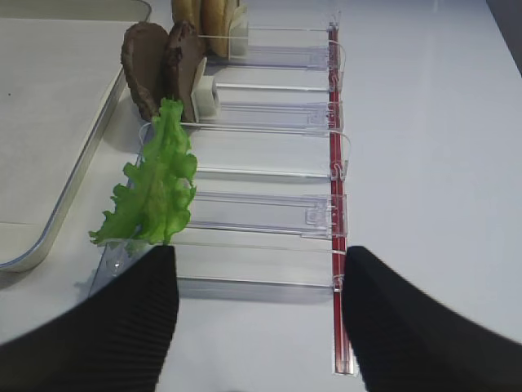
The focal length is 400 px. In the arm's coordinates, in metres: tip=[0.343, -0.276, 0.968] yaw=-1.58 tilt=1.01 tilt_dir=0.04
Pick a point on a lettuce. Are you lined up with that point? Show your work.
Lettuce: at (156, 189)
Going straight down, the gripper lands at: (277, 371)
Gap right in the picture ≈ -0.071 m
Gap up in the picture ≈ 0.088 m
Picture right, in the arm's axes = (cos(yaw), sin(yaw)) = (cos(-1.58), sin(-1.58)) = (-0.009, -1.000)
Picture up, in the arm's axes = (-sin(yaw), cos(yaw)) = (1.000, -0.009)
Move = gap right × picture right + gap up × picture up = -0.071 × (-0.009, -1.000) + 0.088 × (1.000, -0.009) = (0.089, 0.070) m
New position = tip + move = (0.343, -0.276) + (0.089, 0.070) = (0.432, -0.206) m
Length of the move = √(0.089² + 0.070²) = 0.113 m
Lined up (within 0.02 m)? 0.113 ≥ 0.02, so no
